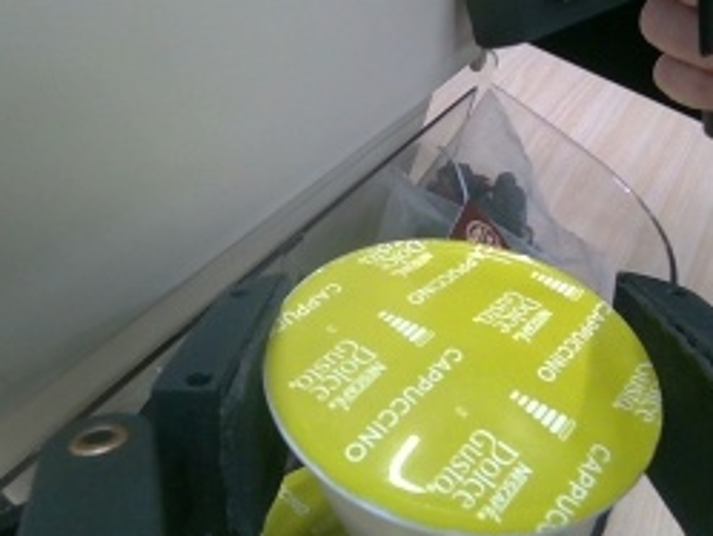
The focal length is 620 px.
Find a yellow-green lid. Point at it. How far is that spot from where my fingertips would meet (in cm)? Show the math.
Where the fingertips would meet: pixel (445, 322), depth: about 11.4 cm
Yellow-green lid: pixel (465, 402), depth: about 6.8 cm
Ahead = object depth - fingertip depth = 6.8 - 11.4 = -4.6 cm
Right of the fingertips: about -0.2 cm
Down from the fingertips: about 0.6 cm
Distance = sqrt(ahead^2 + right^2 + down^2) = sqrt((-4.6)^2 + (-0.2)^2 + 0.6^2) = 4.6 cm
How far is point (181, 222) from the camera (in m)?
0.098
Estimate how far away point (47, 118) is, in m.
0.072
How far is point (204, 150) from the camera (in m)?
0.096
